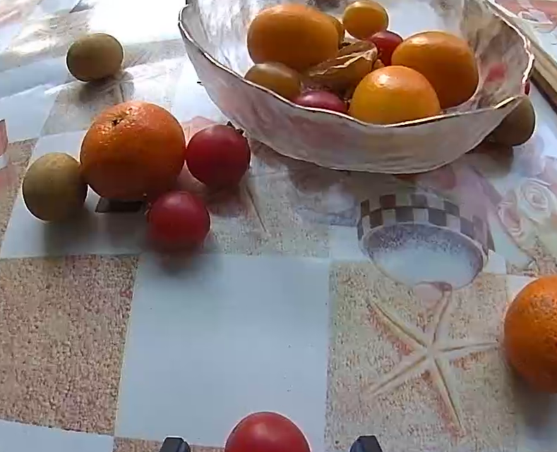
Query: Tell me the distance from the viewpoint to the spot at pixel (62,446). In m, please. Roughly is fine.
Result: 0.12 m
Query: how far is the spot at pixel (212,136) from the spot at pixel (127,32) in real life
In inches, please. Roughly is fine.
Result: 5 in
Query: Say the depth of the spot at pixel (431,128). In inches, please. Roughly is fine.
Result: 5 in
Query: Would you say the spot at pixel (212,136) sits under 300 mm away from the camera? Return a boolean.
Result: True
